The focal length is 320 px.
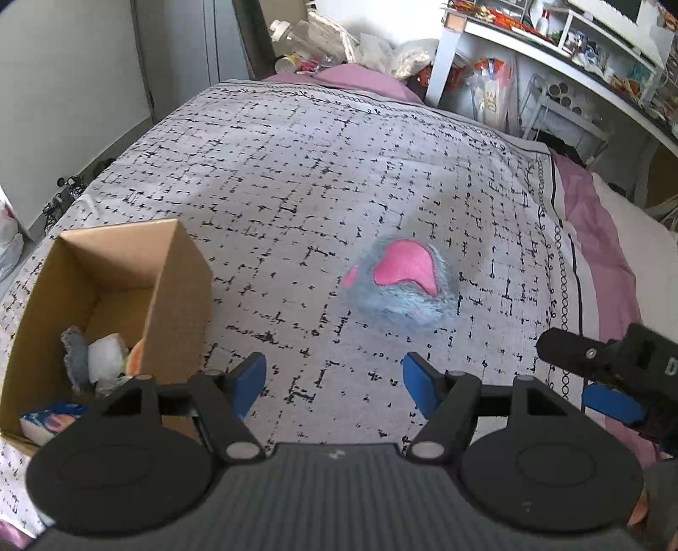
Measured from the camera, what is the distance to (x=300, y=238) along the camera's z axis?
33.4cm

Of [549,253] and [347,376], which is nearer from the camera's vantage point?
[347,376]

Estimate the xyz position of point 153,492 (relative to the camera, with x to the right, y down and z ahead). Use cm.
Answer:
(-3.4, 3.9, 4.2)

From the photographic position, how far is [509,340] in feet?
0.930

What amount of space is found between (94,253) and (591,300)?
583 mm

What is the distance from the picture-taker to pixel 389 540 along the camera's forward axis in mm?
37

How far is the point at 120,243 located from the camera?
0.232 meters

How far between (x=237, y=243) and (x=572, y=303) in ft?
1.360

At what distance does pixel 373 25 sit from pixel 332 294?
3.385 ft

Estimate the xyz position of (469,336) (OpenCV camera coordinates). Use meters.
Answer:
(0.128, 0.051, 0.281)

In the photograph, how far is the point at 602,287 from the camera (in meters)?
0.324

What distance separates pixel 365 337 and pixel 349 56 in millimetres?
731

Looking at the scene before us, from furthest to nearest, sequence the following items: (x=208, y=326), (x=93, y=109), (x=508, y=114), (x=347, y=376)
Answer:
(x=93, y=109), (x=508, y=114), (x=208, y=326), (x=347, y=376)

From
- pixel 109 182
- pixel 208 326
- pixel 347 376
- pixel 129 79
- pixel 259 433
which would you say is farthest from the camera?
pixel 129 79

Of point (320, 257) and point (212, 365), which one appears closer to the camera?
point (212, 365)

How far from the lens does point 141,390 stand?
0.077 metres

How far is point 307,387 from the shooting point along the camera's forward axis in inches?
9.70

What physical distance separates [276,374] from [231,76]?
136.1 cm

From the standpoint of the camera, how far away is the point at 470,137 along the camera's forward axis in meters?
0.499

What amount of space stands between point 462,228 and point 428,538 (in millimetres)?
363

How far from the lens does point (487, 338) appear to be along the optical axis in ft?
0.927

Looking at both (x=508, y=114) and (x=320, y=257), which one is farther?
(x=508, y=114)

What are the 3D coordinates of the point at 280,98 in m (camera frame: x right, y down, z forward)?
(-0.107, -0.357, 0.531)
